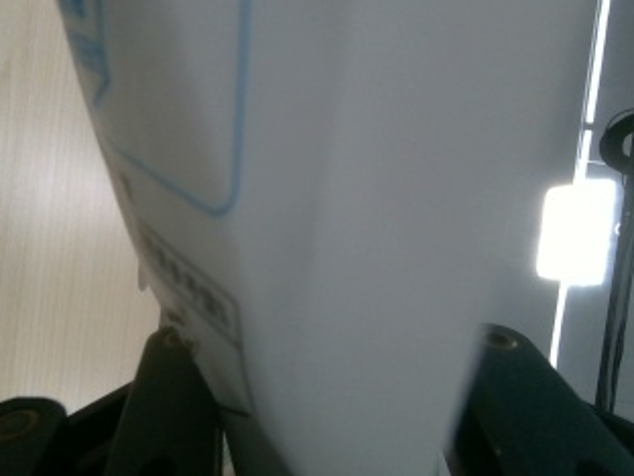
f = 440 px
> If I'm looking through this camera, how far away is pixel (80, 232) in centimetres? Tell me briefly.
28 cm or so.
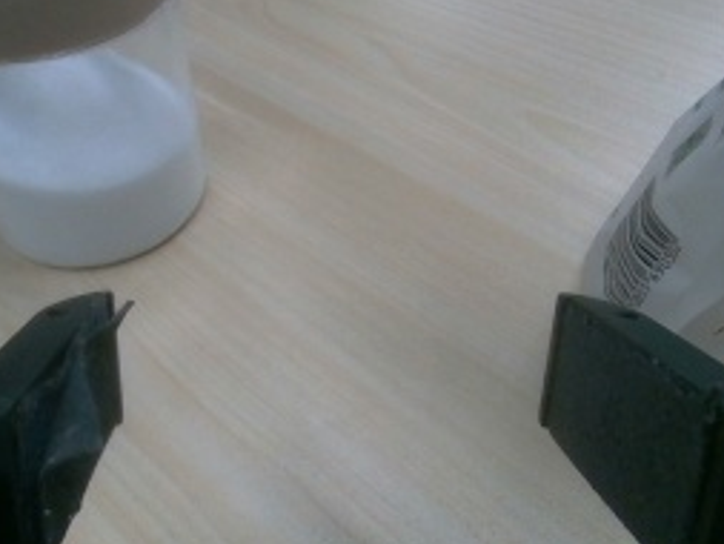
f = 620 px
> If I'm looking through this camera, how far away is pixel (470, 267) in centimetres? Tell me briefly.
21 cm or so.
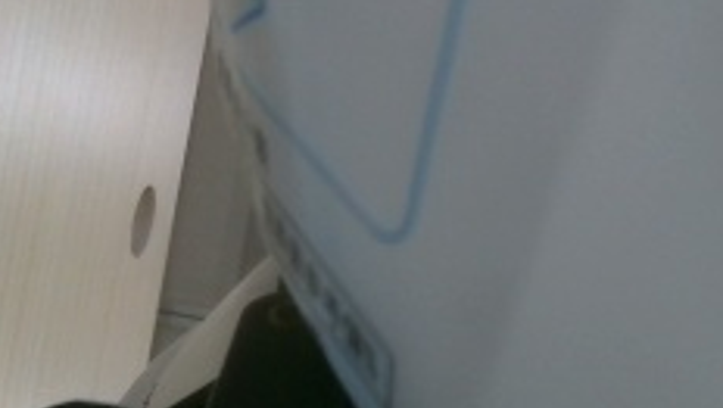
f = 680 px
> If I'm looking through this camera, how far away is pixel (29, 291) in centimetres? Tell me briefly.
30 cm or so.
